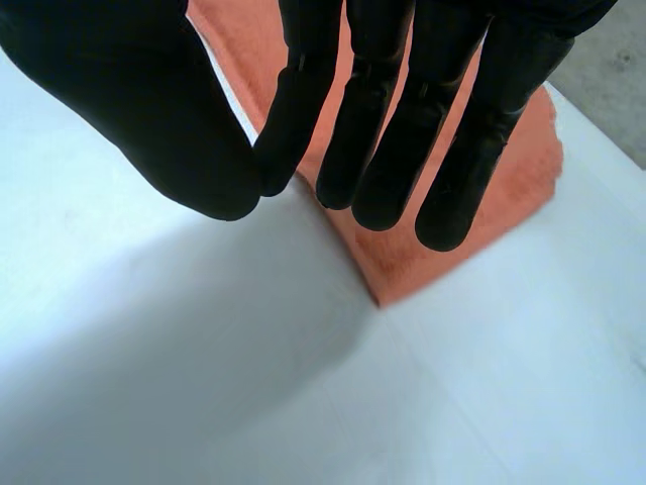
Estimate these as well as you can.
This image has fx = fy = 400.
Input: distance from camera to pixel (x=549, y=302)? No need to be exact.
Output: 258 millimeters.
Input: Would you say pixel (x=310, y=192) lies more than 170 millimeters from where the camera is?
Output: Yes.
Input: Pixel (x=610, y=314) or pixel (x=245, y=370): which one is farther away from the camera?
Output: Pixel (x=610, y=314).
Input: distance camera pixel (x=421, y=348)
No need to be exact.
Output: 199 millimeters.
